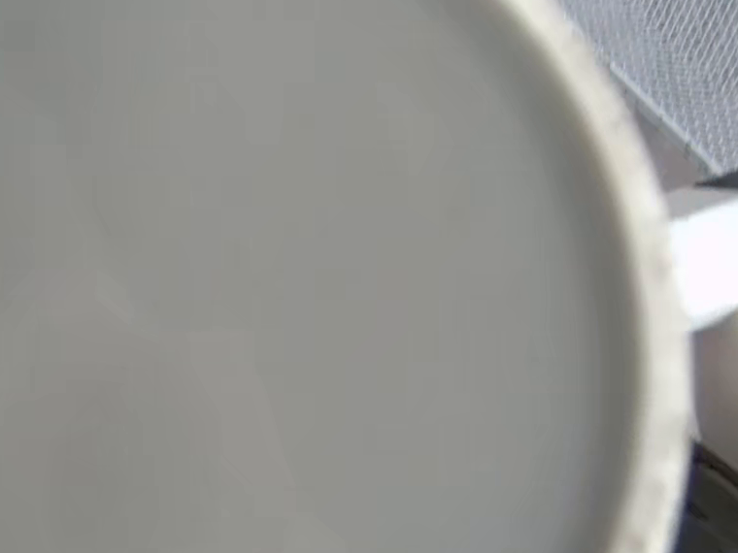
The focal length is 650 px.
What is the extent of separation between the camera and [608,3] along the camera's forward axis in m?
0.565

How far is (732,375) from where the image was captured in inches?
8.16

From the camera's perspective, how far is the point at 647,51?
566mm

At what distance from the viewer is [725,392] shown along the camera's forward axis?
211 millimetres
